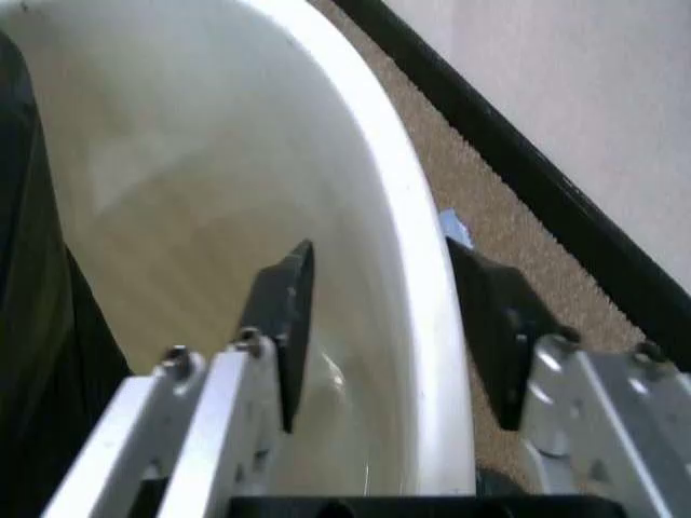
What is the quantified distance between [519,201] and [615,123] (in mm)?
118

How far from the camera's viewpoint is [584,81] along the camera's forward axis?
26.1 cm

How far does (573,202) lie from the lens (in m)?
0.317

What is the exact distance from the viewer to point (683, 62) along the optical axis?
206 millimetres

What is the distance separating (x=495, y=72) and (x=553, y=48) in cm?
6.5

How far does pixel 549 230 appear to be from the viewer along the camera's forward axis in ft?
1.153

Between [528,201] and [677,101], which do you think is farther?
[528,201]

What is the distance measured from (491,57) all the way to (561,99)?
73 mm

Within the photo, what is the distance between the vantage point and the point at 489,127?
0.367 metres

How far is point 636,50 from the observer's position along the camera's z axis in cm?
22.3

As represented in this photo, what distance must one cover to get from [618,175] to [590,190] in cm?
2.8

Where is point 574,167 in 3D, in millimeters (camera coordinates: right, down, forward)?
(207, -60, 303)

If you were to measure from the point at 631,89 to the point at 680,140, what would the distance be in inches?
1.53

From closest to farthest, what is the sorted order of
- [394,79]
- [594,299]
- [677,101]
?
[677,101] < [594,299] < [394,79]

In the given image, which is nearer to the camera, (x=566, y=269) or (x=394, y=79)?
(x=566, y=269)

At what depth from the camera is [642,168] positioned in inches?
9.96

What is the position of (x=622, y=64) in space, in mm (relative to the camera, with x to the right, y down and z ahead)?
(192, -99, 233)

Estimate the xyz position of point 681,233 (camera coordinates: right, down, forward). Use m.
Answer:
(0.249, -0.014, 0.250)

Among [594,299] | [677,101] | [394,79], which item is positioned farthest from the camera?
[394,79]

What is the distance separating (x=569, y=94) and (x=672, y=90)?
0.223ft

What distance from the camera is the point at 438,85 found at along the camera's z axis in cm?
40.7

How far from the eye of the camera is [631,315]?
1.011 ft
